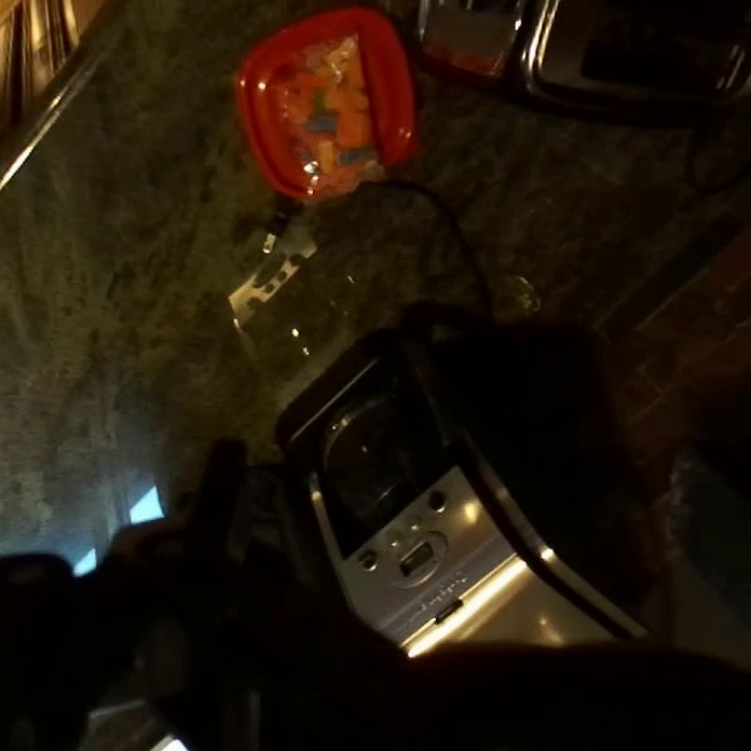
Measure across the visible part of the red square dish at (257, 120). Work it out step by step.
True size ≈ 16.2 cm
Edge pixels: (246, 137), (410, 71)
Size in pixels = √((410 - 246)² + (137 - 71)²) = 177 px
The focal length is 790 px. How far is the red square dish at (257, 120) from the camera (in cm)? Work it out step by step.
Depth = focal length × true size / size in pixels = 790 × 16.2 / 177 = 72.3 cm
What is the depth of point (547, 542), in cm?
66.1
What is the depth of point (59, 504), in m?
0.934
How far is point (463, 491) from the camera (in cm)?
70.0
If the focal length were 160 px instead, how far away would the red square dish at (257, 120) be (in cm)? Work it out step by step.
Depth = focal length × true size / size in pixels = 160 × 16.2 / 177 = 14.6 cm
